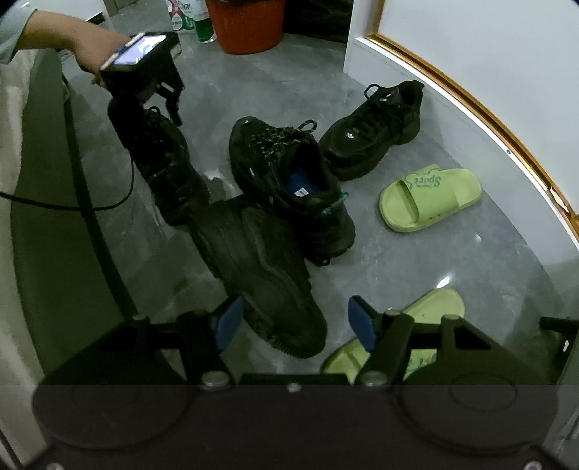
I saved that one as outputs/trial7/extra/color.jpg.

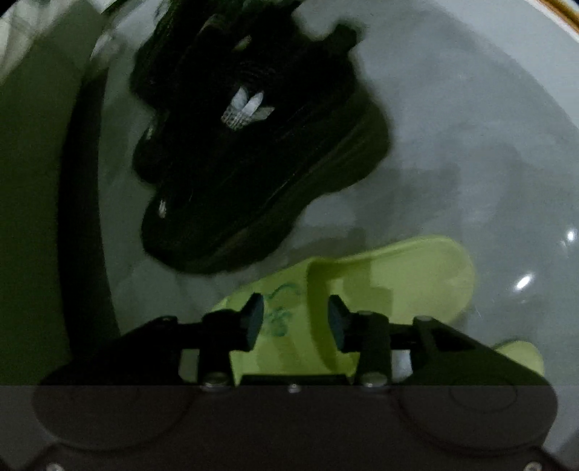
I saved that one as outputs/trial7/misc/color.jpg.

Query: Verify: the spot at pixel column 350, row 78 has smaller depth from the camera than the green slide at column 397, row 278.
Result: yes
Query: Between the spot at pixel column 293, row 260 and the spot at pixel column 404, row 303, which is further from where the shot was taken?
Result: the spot at pixel column 293, row 260
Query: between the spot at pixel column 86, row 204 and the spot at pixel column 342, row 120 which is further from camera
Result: the spot at pixel column 86, row 204
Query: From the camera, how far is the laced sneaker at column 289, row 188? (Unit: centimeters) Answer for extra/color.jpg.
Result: about 38.6 cm
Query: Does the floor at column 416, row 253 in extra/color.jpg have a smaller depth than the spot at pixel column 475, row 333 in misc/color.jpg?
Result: no
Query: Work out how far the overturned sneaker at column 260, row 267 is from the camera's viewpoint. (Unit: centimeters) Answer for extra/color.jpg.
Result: about 36.3 cm
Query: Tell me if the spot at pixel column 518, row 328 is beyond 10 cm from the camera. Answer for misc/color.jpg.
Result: yes
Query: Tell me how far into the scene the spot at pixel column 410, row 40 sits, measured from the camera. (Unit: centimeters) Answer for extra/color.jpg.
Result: about 40.8 cm
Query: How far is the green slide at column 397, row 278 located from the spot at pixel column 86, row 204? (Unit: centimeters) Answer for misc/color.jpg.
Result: about 47.1 cm
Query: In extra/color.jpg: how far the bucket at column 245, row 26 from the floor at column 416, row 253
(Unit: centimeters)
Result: about 68.2 cm
